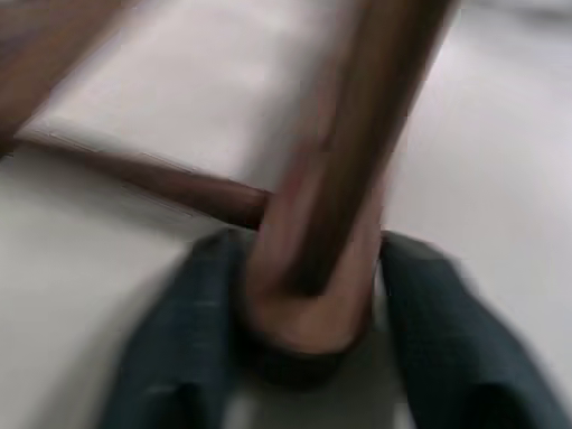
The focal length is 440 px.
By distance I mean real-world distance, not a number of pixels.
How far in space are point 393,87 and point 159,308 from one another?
5.1cm

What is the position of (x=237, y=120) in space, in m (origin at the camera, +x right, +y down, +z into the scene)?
(-0.016, -0.031, 0.144)

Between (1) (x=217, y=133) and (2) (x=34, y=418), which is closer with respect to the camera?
(2) (x=34, y=418)

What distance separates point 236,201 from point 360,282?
3.8cm

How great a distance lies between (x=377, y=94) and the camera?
0.06 metres

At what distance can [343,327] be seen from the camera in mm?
80

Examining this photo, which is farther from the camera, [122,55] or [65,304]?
[122,55]

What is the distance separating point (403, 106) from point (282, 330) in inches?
1.67

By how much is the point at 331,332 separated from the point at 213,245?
0.097 ft

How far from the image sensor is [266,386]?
84 mm

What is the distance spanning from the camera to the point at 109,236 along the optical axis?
0.343 feet

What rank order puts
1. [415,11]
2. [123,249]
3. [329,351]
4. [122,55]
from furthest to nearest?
[122,55]
[123,249]
[329,351]
[415,11]

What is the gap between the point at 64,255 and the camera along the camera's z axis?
10.1 centimetres

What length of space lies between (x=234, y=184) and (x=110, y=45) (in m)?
0.10

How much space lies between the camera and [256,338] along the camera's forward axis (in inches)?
3.10

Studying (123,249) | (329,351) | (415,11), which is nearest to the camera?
(415,11)

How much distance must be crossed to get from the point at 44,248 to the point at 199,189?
4.0 centimetres

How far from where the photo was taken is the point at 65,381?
87 mm

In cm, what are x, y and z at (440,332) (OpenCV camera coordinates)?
(2.3, 1.8, 6.8)

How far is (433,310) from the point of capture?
7.1cm

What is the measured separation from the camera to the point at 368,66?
0.06 metres

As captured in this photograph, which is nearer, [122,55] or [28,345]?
[28,345]

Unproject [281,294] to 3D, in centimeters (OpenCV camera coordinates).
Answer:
(-0.1, 1.5, 8.2)
